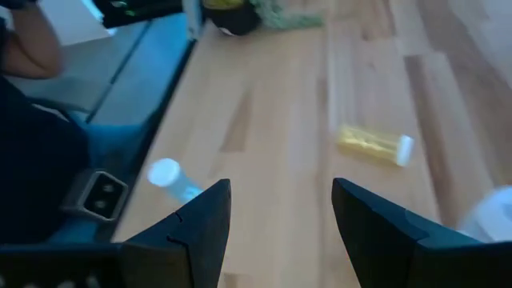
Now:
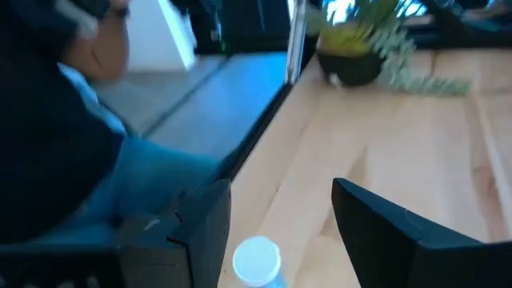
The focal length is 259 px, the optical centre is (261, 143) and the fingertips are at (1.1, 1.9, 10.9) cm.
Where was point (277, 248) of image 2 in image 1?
[177, 163]
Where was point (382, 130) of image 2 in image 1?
[263, 66]
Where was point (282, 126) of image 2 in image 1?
[192, 79]
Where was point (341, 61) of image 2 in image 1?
[224, 14]
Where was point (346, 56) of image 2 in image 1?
[228, 8]
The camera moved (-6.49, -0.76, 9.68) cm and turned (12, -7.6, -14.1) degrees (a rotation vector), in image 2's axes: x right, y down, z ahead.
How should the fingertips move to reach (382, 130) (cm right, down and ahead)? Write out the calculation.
Same point in image 1: (263, 66)
Lens distortion: small
With the camera's turn undone = (263, 66) rotated by (-12, 7.6, 14.1) degrees = (308, 128)
Disparity in x = 308 − 382 = -74 px
Pixels from centre = 308 − 261 = 47 px
Depth = (focal length × move right − pixels from centre × move ahead) / disparity = (259 × (-6.49) − 47 × 9.68) / (-74) = (-1680.91 − 454.96) / (-74) = -2135.87 / (-74) = 28.9 cm
Right of the camera = (x − centre x) × depth / focal length = (382 − 261) × 28.9 / 259 = 13.5 cm
Down from the camera = (y − centre y) × depth / focal length = (130 − 143) × 28.9 / 259 = -1.5 cm
Offset = (right, down, depth) − fingertips = (13.5, -1.5, 28.9) − (1.1, 1.9, 10.9) = (12.4, -3.4, 18.0) cm
Would closing now pinch that exact spot? no
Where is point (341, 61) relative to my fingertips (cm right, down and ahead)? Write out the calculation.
Same point in image 1: (224, 14)
Lens distortion: small
With the camera's turn undone = (224, 14) rotated by (-12, 7.6, 14.1) degrees = (283, 75)
Disparity in x = 283 − 341 = -58 px
Pixels from centre = 283 − 261 = 22 px
Depth = (focal length × move right − pixels from centre × move ahead) / disparity = (259 × (-6.49) − 22 × 9.68) / (-58) = (-1680.91 − 212.96) / (-58) = -1893.87 / (-58) = 32.7 cm
Right of the camera ≈ 10.1 cm
Down from the camera ≈ -10.5 cm
Offset = (right, down, depth) − fingertips = (10.1, -10.5, 32.7) − (1.1, 1.9, 10.9) = (9.0, -12.4, 21.8) cm
Would closing now pinch that exact spot? no
